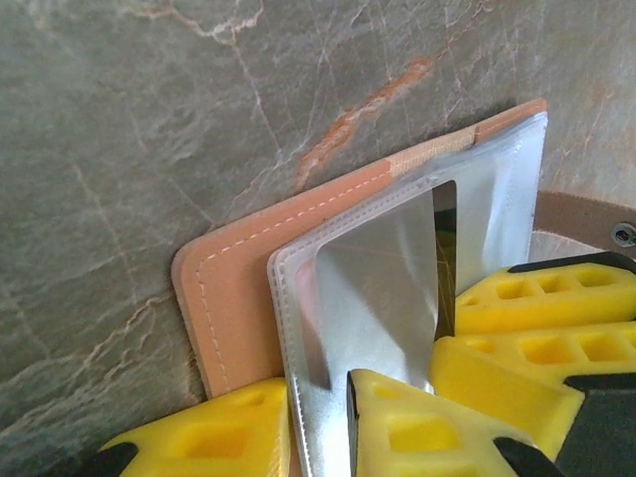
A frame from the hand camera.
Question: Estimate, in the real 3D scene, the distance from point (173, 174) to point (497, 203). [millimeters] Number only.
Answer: 109

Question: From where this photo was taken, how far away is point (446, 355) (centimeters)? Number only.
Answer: 11.6

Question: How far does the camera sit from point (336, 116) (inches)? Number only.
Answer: 3.5

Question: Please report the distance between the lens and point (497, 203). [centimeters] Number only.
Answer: 13.8

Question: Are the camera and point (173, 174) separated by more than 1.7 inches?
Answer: Yes.

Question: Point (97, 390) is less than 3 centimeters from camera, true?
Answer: No.

